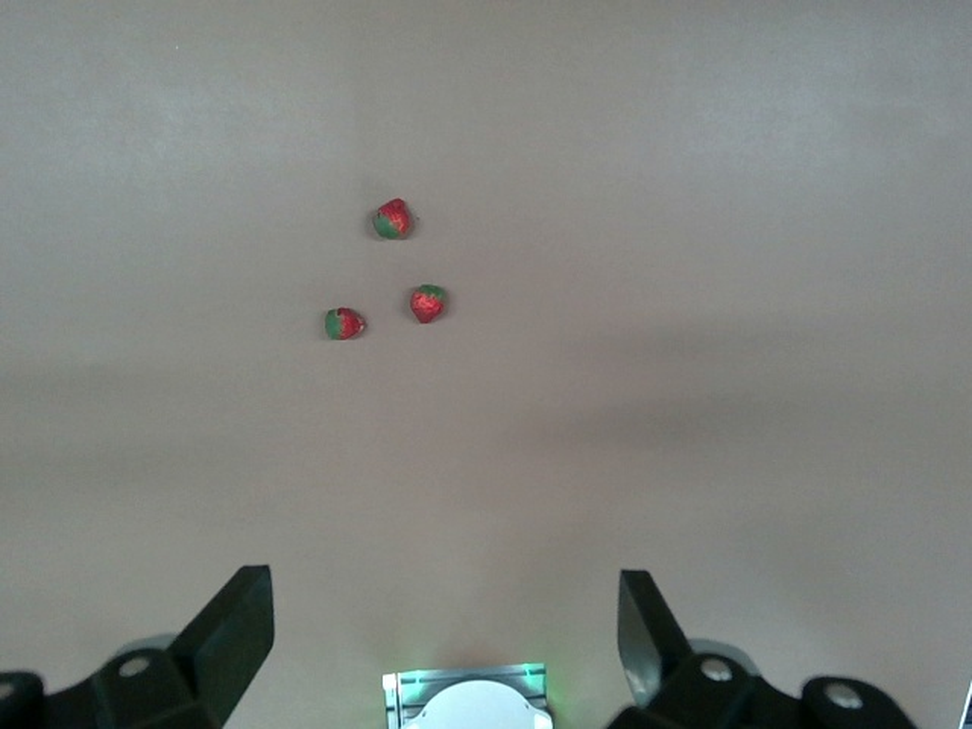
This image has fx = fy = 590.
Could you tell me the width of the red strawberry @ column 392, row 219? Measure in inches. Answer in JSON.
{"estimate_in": 1.4}

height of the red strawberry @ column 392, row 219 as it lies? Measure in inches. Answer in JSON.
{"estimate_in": 1.1}

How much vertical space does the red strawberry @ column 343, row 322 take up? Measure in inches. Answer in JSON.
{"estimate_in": 0.9}

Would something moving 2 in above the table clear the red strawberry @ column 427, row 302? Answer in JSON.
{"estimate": true}

